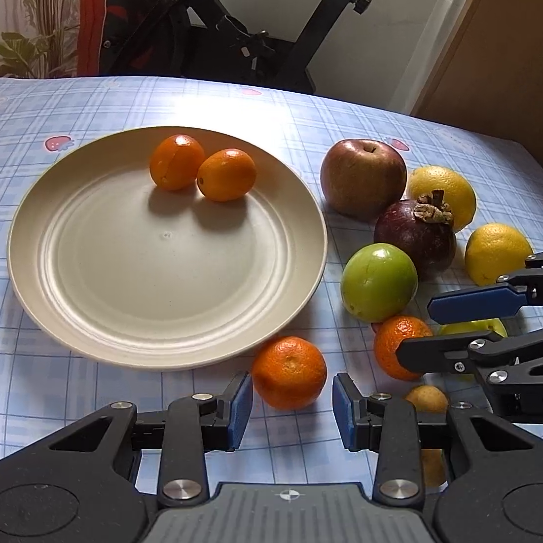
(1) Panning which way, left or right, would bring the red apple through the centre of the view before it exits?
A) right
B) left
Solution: A
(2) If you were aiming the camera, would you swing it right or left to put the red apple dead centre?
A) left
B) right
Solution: B
